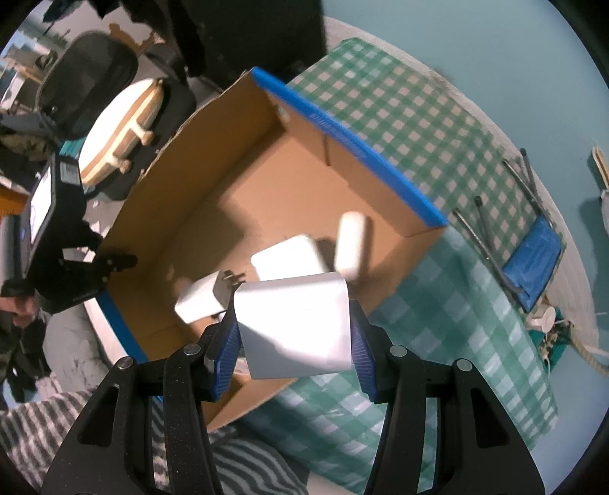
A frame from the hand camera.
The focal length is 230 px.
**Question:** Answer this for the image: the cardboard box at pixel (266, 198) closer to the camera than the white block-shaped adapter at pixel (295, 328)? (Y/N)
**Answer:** N

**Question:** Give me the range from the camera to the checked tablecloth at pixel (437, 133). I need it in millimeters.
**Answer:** 565 mm

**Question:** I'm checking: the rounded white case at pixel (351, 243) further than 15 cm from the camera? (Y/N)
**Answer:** Y

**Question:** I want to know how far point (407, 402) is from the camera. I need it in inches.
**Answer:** 1.9 in

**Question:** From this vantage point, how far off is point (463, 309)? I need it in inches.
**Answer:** 9.3 in

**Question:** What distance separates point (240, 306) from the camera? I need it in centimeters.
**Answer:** 9.8 cm

